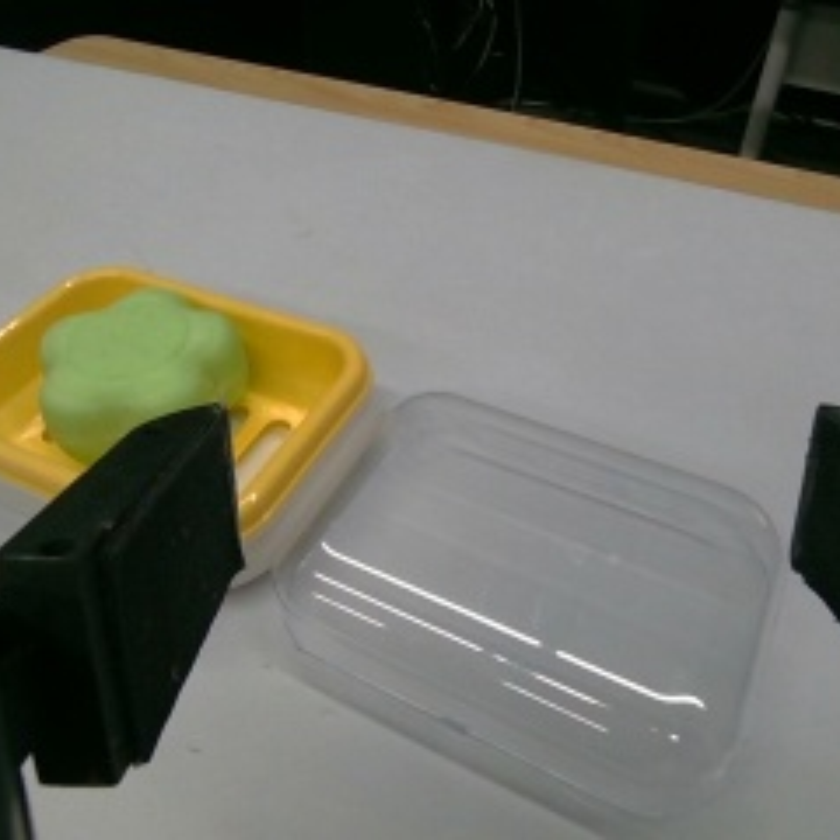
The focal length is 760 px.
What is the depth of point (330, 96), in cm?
51.5
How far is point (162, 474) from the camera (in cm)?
7.8
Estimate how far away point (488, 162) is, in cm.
41.0
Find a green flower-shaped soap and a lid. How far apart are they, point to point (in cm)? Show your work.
Green flower-shaped soap: at (145, 358), depth ≈ 23.3 cm
Lid: at (530, 579), depth ≈ 22.8 cm
Gap across the image ≈ 13.5 cm
Depth gap = 23.3 − 22.8 = 0.5 cm
Distance = √(gap across the image² + depth gap²) = √(13.5² + 0.5²) = 13.5 cm
